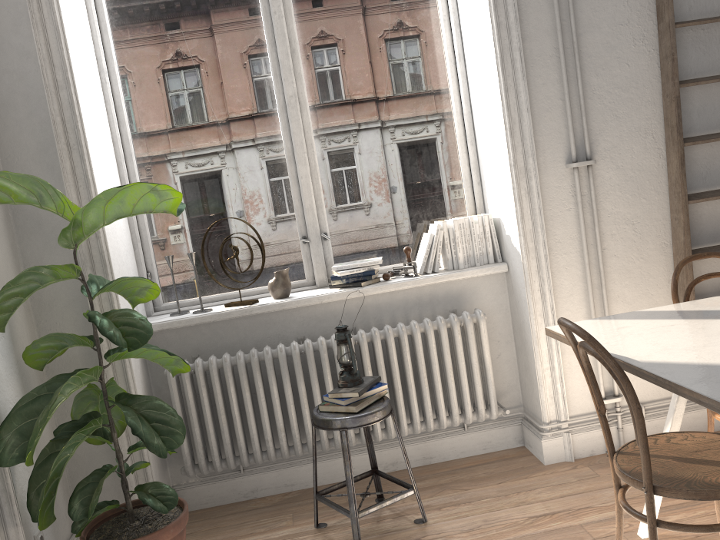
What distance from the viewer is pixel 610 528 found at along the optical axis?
253 cm

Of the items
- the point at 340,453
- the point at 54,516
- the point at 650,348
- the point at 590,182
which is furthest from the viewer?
the point at 340,453

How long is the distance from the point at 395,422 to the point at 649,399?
131cm

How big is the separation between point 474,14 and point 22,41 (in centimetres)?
197

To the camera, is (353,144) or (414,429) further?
(353,144)

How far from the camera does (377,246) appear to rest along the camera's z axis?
3534mm

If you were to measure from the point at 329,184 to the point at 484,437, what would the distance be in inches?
59.0

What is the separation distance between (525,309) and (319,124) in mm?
1370

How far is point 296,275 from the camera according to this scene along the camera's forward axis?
3499 millimetres

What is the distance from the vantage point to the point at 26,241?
2850mm

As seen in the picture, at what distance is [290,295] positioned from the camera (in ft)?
11.0

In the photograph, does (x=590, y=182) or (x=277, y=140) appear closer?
(x=590, y=182)

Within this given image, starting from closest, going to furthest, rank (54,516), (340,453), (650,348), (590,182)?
(650,348)
(54,516)
(590,182)
(340,453)

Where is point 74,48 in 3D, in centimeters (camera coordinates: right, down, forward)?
(-121, -94, 290)

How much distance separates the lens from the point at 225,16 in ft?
11.0

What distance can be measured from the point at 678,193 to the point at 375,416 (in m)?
1.69

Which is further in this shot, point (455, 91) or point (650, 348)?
point (455, 91)

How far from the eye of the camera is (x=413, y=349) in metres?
3.27

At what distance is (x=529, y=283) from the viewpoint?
10.2 ft

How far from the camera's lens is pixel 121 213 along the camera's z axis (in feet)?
8.06

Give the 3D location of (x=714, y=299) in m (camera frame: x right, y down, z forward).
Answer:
(1.32, 0.11, 2.55)

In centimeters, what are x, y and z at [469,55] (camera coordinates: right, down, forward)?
(54, -105, 337)

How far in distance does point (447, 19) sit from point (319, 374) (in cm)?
189
